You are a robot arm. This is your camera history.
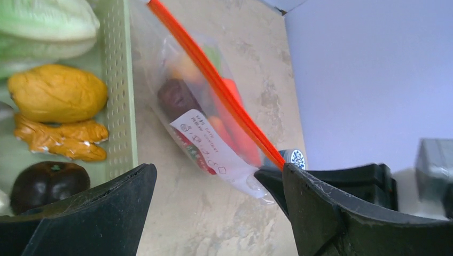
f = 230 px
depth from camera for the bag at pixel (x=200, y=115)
24.1cm or so.
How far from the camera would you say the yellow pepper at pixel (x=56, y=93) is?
22.9cm from the camera.
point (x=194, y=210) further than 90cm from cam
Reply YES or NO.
NO
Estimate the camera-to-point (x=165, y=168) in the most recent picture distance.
Approximately 35.9cm.
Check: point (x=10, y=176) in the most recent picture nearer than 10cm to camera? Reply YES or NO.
NO
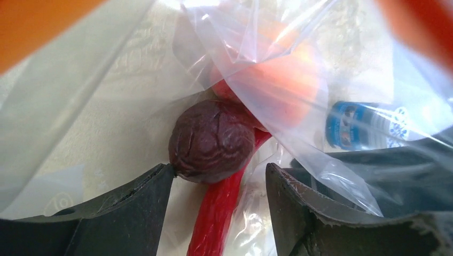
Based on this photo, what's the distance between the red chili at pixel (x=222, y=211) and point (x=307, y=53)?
The distance is about 19.1cm.
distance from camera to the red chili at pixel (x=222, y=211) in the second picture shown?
Looks like 17.8cm.
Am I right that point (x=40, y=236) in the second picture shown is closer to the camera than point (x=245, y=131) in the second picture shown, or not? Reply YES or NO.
YES
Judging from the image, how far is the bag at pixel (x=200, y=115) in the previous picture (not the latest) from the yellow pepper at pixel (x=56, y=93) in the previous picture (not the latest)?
Just about 14.6cm.
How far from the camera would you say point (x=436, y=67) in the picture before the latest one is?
50.4cm or so.
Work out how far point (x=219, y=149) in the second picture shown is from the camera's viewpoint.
It's 15.0cm away.
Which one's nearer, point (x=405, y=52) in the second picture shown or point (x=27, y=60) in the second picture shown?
Point (x=27, y=60) in the second picture shown is closest.
